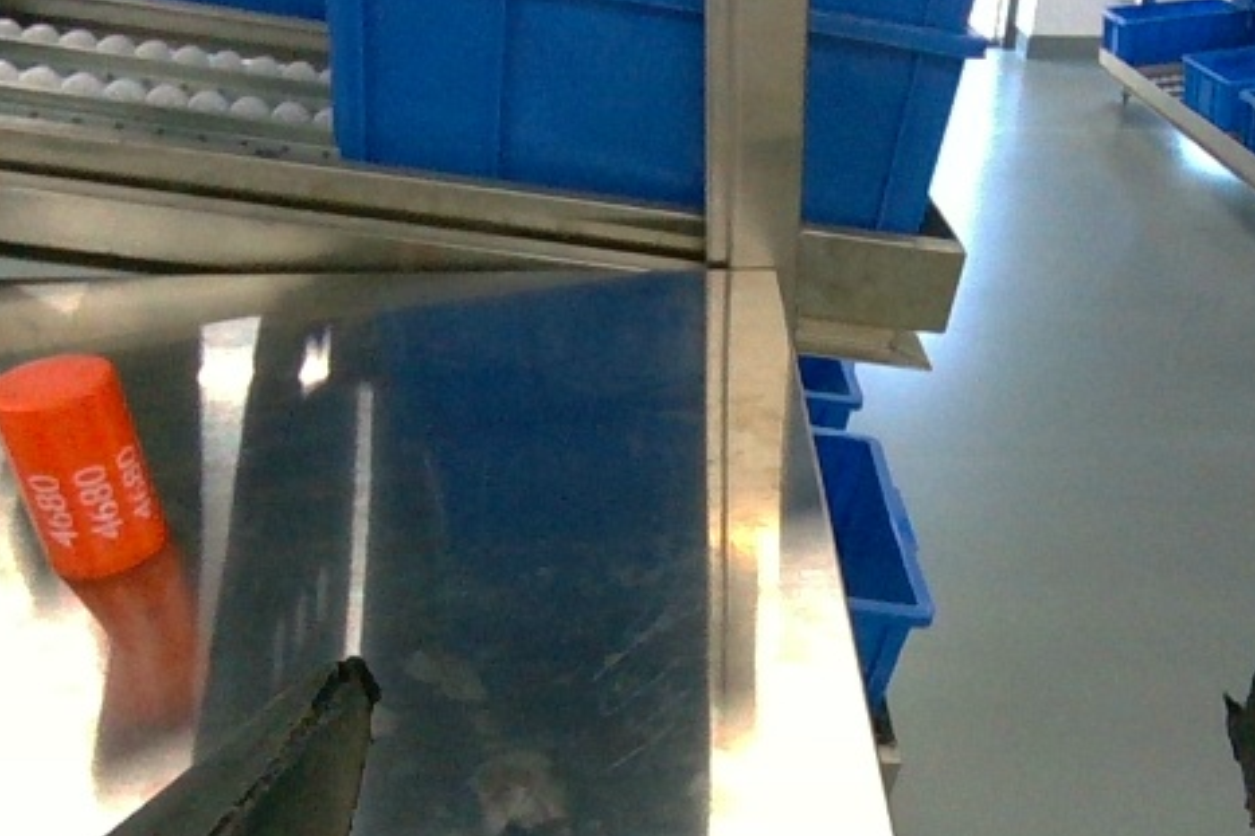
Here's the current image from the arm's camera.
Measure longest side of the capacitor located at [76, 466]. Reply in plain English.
I make the capacitor located at [76, 466] about 9.5 centimeters.

